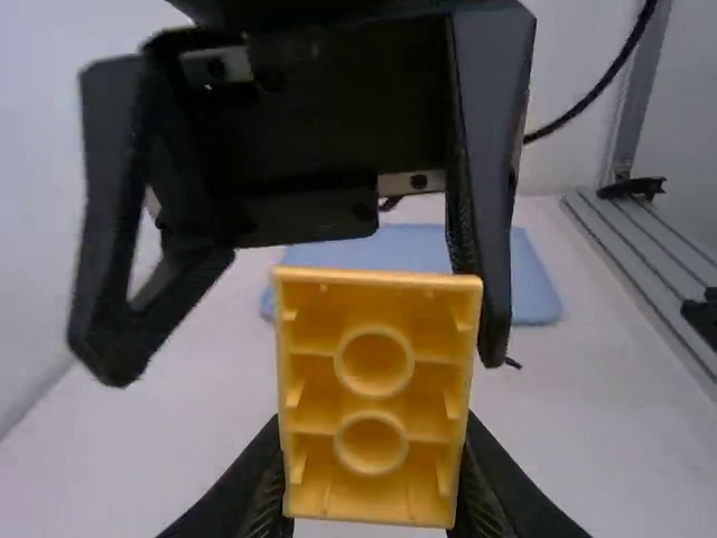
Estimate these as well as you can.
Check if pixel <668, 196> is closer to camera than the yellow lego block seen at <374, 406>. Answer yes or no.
no
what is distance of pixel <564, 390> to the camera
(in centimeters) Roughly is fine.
44 cm
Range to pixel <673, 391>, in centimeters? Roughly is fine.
43 cm
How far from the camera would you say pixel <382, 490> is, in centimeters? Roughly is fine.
8 cm
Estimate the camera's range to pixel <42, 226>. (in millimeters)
481 mm
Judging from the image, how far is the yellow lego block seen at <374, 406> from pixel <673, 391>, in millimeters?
474 mm
